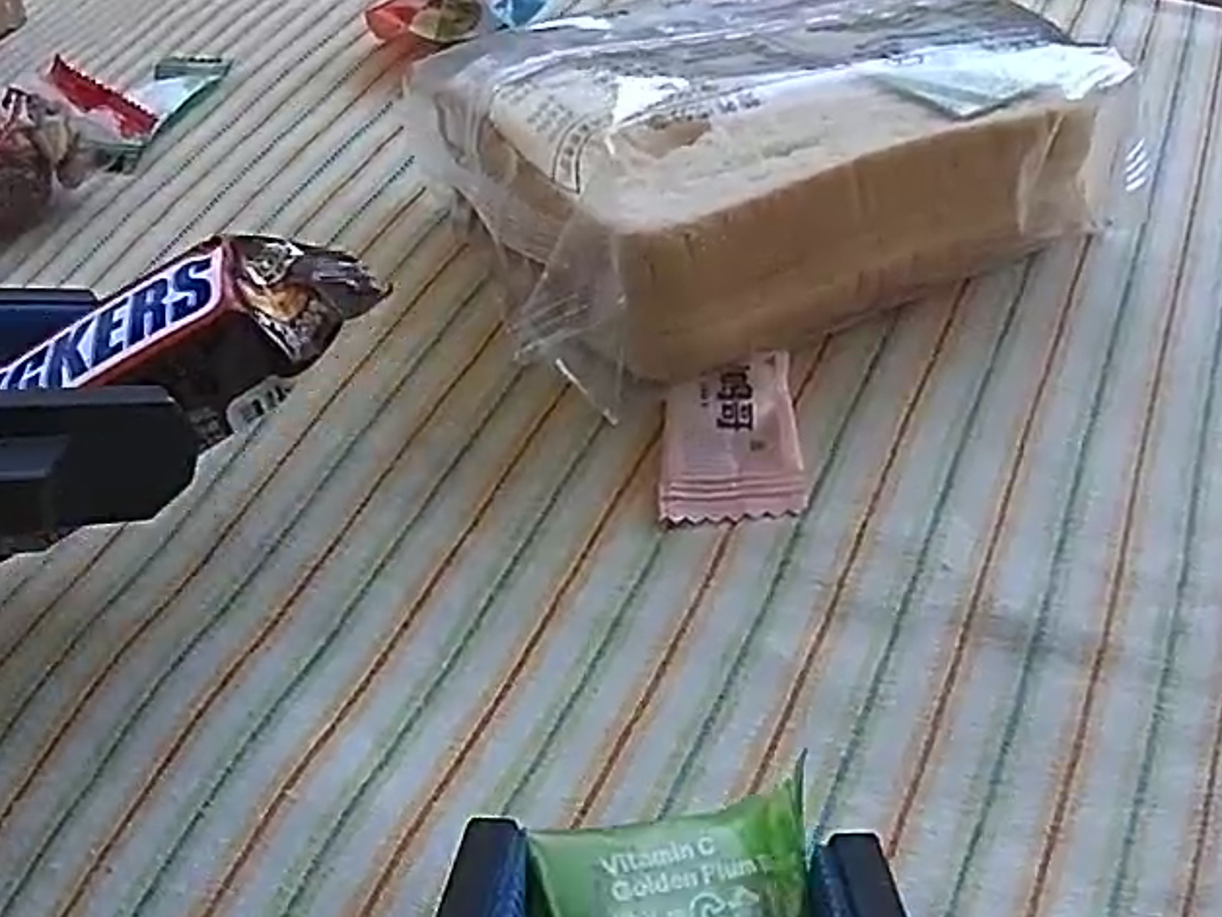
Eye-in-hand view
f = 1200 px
Q: Which edge of the image, right or left, should be trimmed inward to remove the small pink sachet @ (734,442) while keeping the bar?
A: Right.
Q: Which horizontal direction in the image must a gripper holding the small pink sachet @ (734,442) go to deliver it to the bar, right or left?
A: Left.
